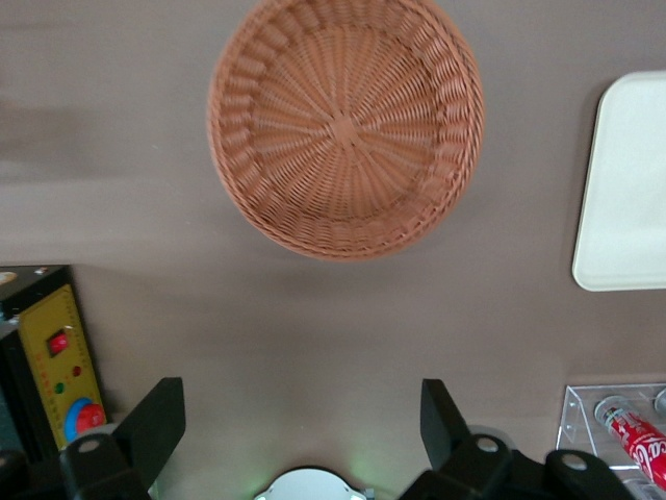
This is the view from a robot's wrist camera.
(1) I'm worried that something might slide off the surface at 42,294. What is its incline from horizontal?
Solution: About 88°
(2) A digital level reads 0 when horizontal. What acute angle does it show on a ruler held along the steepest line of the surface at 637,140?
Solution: About 1°
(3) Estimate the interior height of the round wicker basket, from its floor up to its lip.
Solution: About 0.046 m
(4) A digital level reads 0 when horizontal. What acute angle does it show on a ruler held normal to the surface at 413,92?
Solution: About 89°
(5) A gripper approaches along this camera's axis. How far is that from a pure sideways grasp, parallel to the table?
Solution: About 71°
